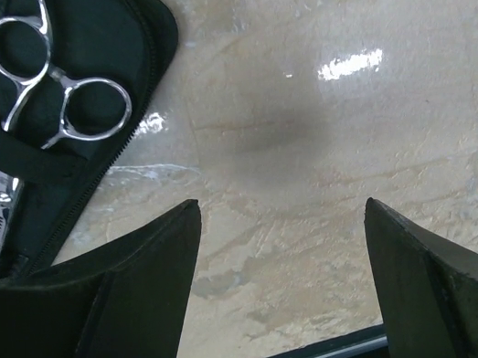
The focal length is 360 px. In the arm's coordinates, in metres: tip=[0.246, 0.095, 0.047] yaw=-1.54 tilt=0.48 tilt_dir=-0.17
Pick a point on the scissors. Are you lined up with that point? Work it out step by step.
Scissors: pixel (5, 190)
Where the gripper would land: (275, 169)
Offset right in the picture ≈ -0.121 m
Offset up in the picture ≈ 0.003 m
Picture right, in the arm's axes = (cos(yaw), sin(yaw)) = (cos(-1.54), sin(-1.54)) = (0.031, -1.000)
Picture up, in the arm's axes = (-sin(yaw), cos(yaw)) = (1.000, 0.031)
Move = offset right * picture right + offset up * picture up = -0.121 * (0.031, -1.000) + 0.003 * (1.000, 0.031) = (-0.001, 0.121) m
Goal = tip + move = (0.246, 0.095) + (-0.001, 0.121) = (0.245, 0.216) m
Length of the move = sqrt((-0.001)^2 + 0.121^2) = 0.121 m
Lined up (within 0.02 m)? 0.121 >= 0.02, so no
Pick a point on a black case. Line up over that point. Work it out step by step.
Black case: pixel (115, 31)
Where the gripper would land: (275, 169)
Offset right in the picture ≈ -0.061 m
Offset up in the picture ≈ 0.068 m
Picture right, in the arm's axes = (cos(yaw), sin(yaw)) = (cos(-1.54), sin(-1.54)) = (0.031, -1.000)
Picture up, in the arm's axes = (-sin(yaw), cos(yaw)) = (1.000, 0.031)
Move = offset right * picture right + offset up * picture up = -0.061 * (0.031, -1.000) + 0.068 * (1.000, 0.031) = (0.066, 0.063) m
Goal = tip + move = (0.246, 0.095) + (0.066, 0.063) = (0.312, 0.158) m
Length of the move = sqrt(0.066^2 + 0.063^2) = 0.091 m
Lined up to begin with (within 0.02 m)? 0.091 >= 0.02, so no
